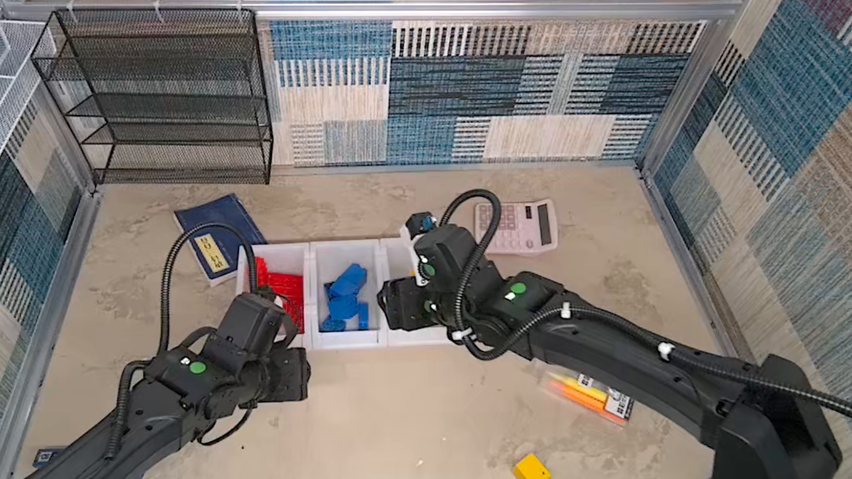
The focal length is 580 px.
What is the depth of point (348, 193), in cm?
119.8
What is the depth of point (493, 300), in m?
0.608
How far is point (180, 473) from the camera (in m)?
0.852
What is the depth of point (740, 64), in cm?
97.8
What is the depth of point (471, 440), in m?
0.876
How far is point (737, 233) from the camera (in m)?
1.001
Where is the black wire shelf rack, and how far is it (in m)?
(151, 94), 1.114 m
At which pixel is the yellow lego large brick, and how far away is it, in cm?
(536, 476), 81.5 cm
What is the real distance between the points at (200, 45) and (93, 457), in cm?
75.4
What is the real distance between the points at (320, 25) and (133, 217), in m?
0.524
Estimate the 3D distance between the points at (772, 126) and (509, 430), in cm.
62.2
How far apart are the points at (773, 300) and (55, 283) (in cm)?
124.4
